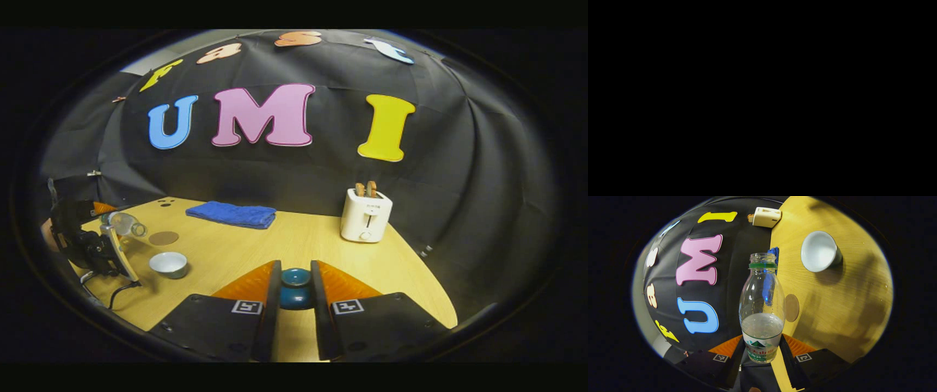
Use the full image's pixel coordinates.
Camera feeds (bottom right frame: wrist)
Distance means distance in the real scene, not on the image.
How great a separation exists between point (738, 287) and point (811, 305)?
0.441 meters

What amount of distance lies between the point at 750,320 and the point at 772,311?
2.8cm

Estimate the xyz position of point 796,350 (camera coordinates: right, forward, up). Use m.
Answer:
(0.039, 0.083, -0.075)

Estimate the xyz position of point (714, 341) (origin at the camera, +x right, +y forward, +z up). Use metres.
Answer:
(-0.431, 0.571, -0.441)

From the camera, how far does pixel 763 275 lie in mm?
90

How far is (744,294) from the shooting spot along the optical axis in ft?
0.313

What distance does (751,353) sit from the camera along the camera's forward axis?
11.6 centimetres

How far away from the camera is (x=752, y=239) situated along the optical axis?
0.451 m

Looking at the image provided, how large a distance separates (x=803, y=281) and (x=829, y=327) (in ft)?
0.451

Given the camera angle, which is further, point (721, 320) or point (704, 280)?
point (721, 320)

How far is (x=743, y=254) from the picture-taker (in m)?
0.469

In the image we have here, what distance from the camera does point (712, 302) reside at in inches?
19.02

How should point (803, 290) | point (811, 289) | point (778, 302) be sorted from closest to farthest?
point (778, 302), point (811, 289), point (803, 290)

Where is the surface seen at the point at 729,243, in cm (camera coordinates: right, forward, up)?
(-20.6, 41.5, 35.9)

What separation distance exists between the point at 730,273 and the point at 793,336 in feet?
1.546

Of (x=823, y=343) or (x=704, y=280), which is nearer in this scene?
(x=823, y=343)

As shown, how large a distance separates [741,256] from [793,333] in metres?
0.515

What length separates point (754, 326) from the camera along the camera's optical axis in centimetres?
9.3

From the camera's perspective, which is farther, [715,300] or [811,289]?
[715,300]

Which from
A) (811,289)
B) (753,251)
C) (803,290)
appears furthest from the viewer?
(753,251)

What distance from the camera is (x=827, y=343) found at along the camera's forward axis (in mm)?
104

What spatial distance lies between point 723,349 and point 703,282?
0.491 metres

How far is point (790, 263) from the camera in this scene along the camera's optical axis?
0.264 metres
